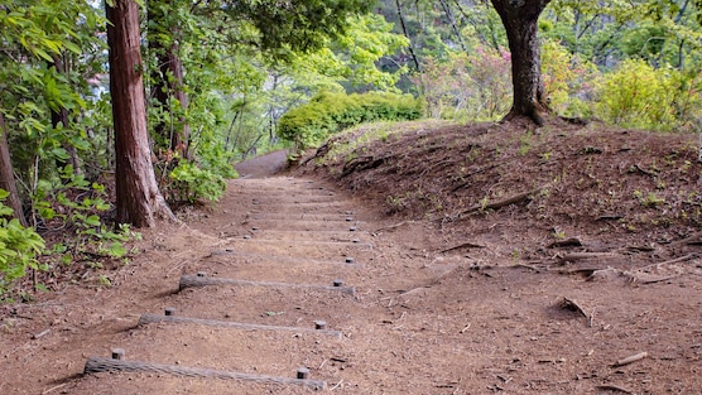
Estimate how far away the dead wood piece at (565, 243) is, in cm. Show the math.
Opposite edges: (547, 245), (582, 244)
Physical size ≈ 32.2 cm
Apparent size = √((582 - 547)² + (245 - 244)²) = 35 px
Focal length ≈ 540 px
Depth = focal length · physical size / apparent size = 540 · 32.2 / 35 = 496.8 cm
